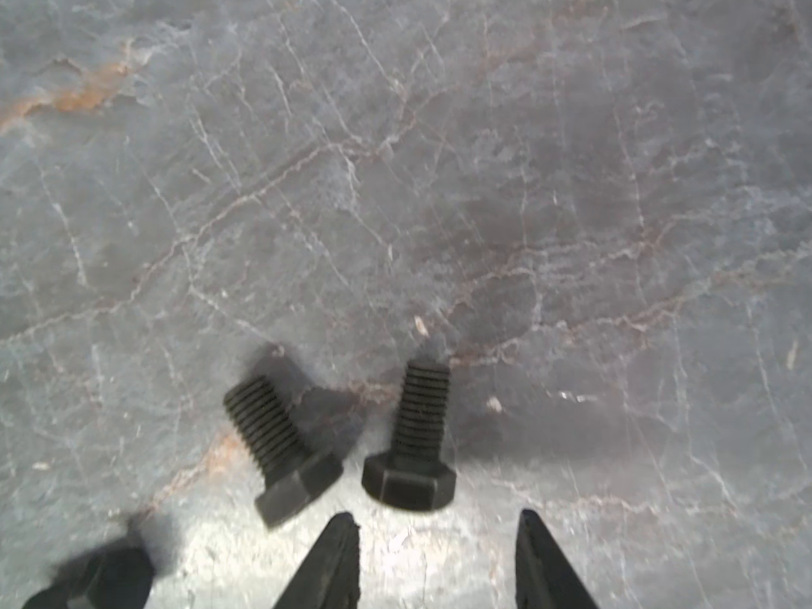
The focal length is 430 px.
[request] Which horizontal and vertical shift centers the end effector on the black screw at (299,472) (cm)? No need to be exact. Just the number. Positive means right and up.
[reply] [-3, 0]
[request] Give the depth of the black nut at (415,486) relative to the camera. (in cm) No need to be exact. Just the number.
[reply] 11
